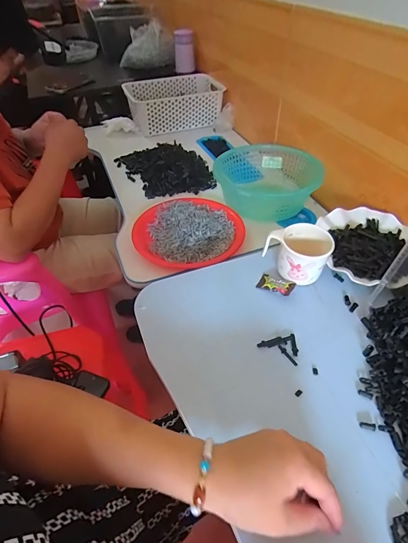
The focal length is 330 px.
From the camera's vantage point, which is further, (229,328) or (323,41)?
(323,41)

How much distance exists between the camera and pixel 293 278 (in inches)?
20.12

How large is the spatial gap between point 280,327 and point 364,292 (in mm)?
144

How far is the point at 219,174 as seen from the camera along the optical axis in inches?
30.59

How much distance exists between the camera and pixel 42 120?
2.823 feet

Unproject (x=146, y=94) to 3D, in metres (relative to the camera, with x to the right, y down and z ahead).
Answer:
(-0.203, -0.627, 1.182)

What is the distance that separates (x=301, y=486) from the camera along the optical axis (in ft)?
0.930

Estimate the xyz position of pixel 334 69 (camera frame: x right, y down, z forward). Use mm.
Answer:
(282, -438, 722)

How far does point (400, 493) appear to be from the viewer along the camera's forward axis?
0.337 meters

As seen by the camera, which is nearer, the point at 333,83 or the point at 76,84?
the point at 333,83

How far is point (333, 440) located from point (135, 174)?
800 mm

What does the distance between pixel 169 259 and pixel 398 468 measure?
0.478m

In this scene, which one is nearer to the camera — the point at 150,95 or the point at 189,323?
the point at 189,323

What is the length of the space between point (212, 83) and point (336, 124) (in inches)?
19.98

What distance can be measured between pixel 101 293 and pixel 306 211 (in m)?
0.605

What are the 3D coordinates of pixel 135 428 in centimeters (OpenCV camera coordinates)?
(-6.3, 14.5, 30.8)

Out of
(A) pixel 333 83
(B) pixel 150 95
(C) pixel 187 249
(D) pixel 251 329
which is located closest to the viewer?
(D) pixel 251 329

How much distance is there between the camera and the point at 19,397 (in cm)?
28.4

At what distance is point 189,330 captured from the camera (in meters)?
0.480

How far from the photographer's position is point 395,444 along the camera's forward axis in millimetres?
366

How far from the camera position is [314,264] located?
482 mm

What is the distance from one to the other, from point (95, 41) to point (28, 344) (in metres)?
1.345

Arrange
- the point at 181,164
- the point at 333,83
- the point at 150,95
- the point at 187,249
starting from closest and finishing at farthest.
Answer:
the point at 187,249, the point at 333,83, the point at 181,164, the point at 150,95
